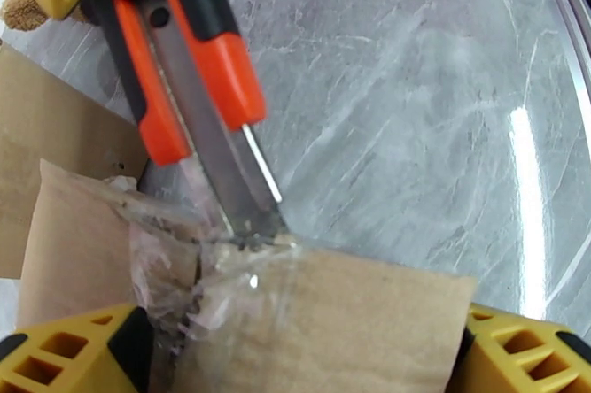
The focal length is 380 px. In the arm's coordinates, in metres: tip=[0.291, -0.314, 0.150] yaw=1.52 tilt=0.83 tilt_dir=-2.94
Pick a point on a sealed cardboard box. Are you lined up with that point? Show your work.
Sealed cardboard box: pixel (336, 326)
Going straight down, the gripper lands at: (302, 325)
Error right in the picture ≈ 0.012 m
Error up in the picture ≈ 0.004 m
Picture right, in the arm's axes = (cos(yaw), sin(yaw)) = (cos(1.52), sin(1.52)) = (0.051, 0.999)
Picture up, in the arm's axes = (-sin(yaw), cos(yaw)) = (-0.999, 0.051)
Move = error right × picture right + error up × picture up = 0.012 × (0.051, 0.999) + 0.004 × (-0.999, 0.051) = (-0.003, 0.012) m
New position = tip + move = (0.291, -0.314) + (-0.003, 0.012) = (0.288, -0.302) m
Length of the move = √((-0.003)² + 0.012²) = 0.012 m
Lined up (within 0.02 m)? 0.012 < 0.02, so yes
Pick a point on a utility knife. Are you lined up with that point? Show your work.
Utility knife: pixel (198, 77)
Going straight down, the gripper lands at: (302, 325)
Error right in the picture ≈ -0.015 m
Error up in the picture ≈ 0.056 m
Picture right, in the arm's axes = (cos(yaw), sin(yaw)) = (cos(1.52), sin(1.52)) = (0.051, 0.999)
Picture up, in the arm's axes = (-sin(yaw), cos(yaw)) = (-0.999, 0.051)
Move = error right × picture right + error up × picture up = -0.015 × (0.051, 0.999) + 0.056 × (-0.999, 0.051) = (-0.057, -0.012) m
New position = tip + move = (0.291, -0.314) + (-0.057, -0.012) = (0.234, -0.326) m
Length of the move = √((-0.057)² + (-0.012)²) = 0.058 m
Lined up (within 0.02 m)? 0.058 ≥ 0.02, so no
